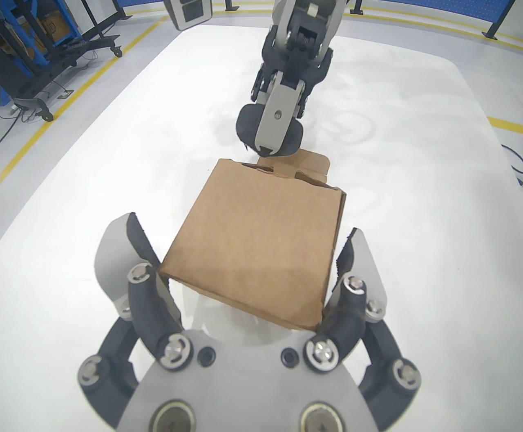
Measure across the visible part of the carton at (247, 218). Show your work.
True size ≈ 7.9 cm
Edge pixels: (197, 198), (333, 253)
Size in the image = √((333 − 197)² + (253 − 198)²) = 147 px
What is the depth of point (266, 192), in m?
0.110
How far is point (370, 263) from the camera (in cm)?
9.6
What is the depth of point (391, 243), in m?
0.182
